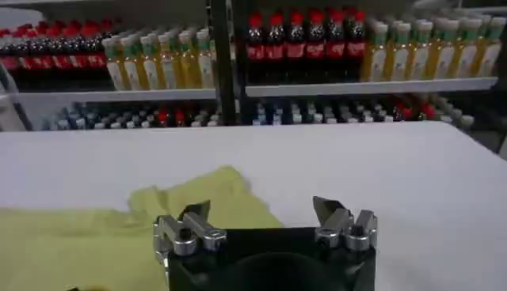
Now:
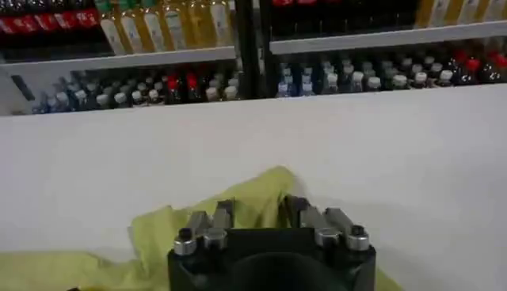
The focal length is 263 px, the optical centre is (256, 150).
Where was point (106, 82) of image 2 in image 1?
[104, 113]
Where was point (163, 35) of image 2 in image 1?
[158, 77]
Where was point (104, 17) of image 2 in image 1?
[110, 60]
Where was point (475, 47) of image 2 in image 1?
[413, 99]
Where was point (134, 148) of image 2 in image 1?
[129, 154]
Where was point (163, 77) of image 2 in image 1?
[155, 111]
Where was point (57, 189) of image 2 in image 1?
[74, 177]
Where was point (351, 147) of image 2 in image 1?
[275, 157]
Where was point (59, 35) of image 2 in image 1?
[70, 73]
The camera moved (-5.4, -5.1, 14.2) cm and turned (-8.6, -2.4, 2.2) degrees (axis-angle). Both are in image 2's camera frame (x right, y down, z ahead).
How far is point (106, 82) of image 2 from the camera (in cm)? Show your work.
Match in image 1: (104, 113)
Lens distortion: small
Corrected for the turn = (104, 113) rotated by (8.6, 2.4, -2.2) degrees = (112, 79)
Shift in x = 112 - 106 = 6 px, too small to triangulate
Depth by eye ~ 109.6 cm
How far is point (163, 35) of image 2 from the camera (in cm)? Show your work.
Match in image 1: (158, 77)
Lens distortion: small
Corrected for the turn = (158, 77) rotated by (8.6, 2.4, -2.2) degrees = (162, 38)
Shift in y = 38 - 35 = 3 px, too small to triangulate
Depth by eye ~ 84.2 cm
